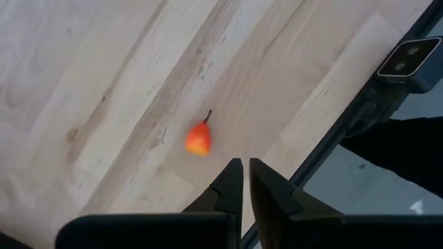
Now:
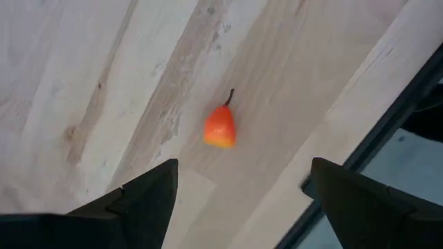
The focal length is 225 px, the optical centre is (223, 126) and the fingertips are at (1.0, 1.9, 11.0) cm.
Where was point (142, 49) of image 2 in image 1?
[143, 73]
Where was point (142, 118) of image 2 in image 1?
[136, 127]
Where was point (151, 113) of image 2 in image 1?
[144, 124]
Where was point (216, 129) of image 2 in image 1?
[195, 140]
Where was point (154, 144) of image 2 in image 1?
[143, 150]
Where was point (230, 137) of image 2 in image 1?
[206, 147]
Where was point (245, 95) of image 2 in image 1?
[220, 115]
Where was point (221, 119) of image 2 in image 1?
[200, 133]
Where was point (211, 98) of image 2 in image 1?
[194, 115]
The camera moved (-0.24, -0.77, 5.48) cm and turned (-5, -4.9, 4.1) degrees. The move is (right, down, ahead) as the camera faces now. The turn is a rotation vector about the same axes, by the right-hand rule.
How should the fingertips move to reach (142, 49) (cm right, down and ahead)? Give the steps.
Match in image 1: (143, 73)
Lens distortion: small
Without the rotation = (143, 73) rotated by (5, 4.9, -4.1) degrees = (158, 59)
Shift in x = 158 - 142 = 16 px
Pixels from centre = 158 - 223 = -65 px
Depth = (focal length * move right - pixels from centre * move ahead) / shift = (225 * (-0.24) - (-65) * 5.48) / 16 = (-54 - (-356.2)) / 16 = 302.2 / 16 = 18.9 cm
Right of the camera = (x - centre x) * depth / focal length = (142 - 223) * 18.9 / 225 = -6.8 cm
Down from the camera = (y - centre y) * depth / focal length = (49 - 126) * 18.9 / 225 = -6.5 cm
From the fingertips = (right, down, depth) - fingertips = (-6.8, -6.5, 18.9) - (1.0, 1.9, 11.0) = (-7.8, -8.4, 7.9) cm
Between the fingers? no
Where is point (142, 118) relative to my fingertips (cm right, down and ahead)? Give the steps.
Match in image 1: (136, 127)
Lens distortion: small
Without the rotation = (136, 127) rotated by (5, 4.9, -4.1) degrees = (157, 113)
Shift in x = 157 - 142 = 15 px
Pixels from centre = 157 - 223 = -66 px
Depth = (focal length * move right - pixels from centre * move ahead) / shift = (225 * (-0.24) - (-66) * 5.48) / 15 = (-54 - (-361.68)) / 15 = 307.68 / 15 = 20.5 cm
Right of the camera = (x - centre x) * depth / focal length = (142 - 223) * 20.5 / 225 = -7.4 cm
Down from the camera = (y - centre y) * depth / focal length = (118 - 126) * 20.5 / 225 = -0.7 cm
From the fingertips = (right, down, depth) - fingertips = (-7.4, -0.7, 20.5) - (1.0, 1.9, 11.0) = (-8.4, -2.6, 9.5) cm
Between the fingers? no
